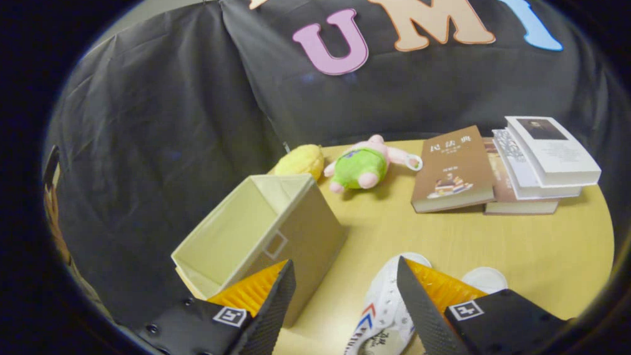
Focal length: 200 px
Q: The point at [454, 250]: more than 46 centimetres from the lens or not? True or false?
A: False
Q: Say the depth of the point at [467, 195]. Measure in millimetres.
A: 286 millimetres
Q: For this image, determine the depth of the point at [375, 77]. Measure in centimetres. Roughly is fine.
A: 66 centimetres
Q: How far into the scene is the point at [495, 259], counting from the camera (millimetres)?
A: 201 millimetres
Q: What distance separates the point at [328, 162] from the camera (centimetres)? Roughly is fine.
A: 74 centimetres
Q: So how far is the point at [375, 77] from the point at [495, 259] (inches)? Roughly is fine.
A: 29 inches
